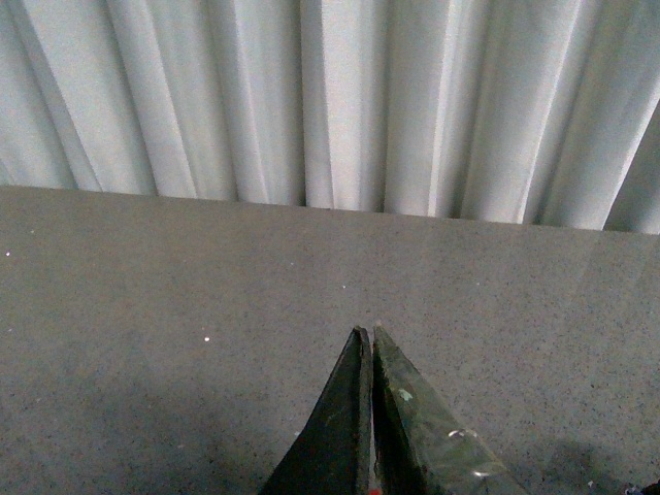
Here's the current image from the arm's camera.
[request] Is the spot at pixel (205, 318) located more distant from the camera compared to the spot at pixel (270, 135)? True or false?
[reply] false
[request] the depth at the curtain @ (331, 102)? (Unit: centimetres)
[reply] 56.1 cm
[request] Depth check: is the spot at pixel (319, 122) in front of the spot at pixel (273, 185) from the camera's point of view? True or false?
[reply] true
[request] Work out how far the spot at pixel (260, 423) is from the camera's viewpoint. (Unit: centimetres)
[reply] 35.0 cm
